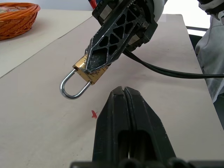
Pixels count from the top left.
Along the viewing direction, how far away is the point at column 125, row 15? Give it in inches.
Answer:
About 4.5 in.
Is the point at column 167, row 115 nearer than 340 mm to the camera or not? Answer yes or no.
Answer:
Yes.
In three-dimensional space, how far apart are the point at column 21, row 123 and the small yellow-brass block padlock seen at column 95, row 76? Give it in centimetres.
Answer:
About 13.6 cm.
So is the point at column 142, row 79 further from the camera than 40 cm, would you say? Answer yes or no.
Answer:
No.
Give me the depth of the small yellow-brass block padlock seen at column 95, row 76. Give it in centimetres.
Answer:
About 11.0 cm.
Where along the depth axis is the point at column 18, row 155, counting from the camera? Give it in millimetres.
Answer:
About 145 mm.
